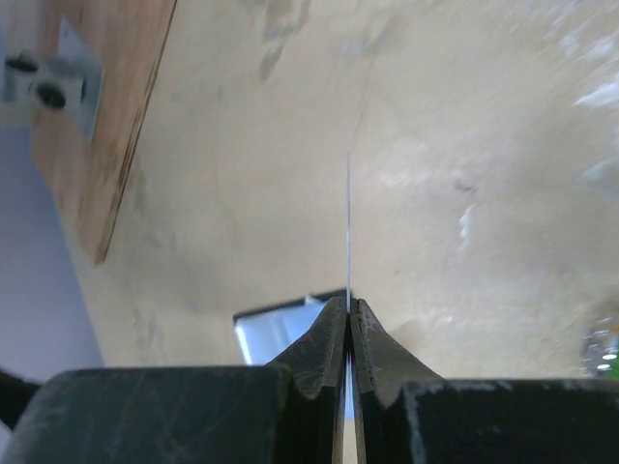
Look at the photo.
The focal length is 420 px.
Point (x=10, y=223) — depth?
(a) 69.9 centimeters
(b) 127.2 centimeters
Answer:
a
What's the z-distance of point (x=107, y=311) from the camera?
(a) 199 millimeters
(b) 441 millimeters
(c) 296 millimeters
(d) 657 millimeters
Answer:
d
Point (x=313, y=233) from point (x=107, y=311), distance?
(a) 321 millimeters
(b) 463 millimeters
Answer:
b
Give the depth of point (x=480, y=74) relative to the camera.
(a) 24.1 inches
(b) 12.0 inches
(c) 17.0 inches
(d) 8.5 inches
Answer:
d
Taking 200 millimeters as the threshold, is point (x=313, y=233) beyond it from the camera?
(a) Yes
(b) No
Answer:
a
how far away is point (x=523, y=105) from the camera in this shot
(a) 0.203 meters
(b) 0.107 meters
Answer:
a
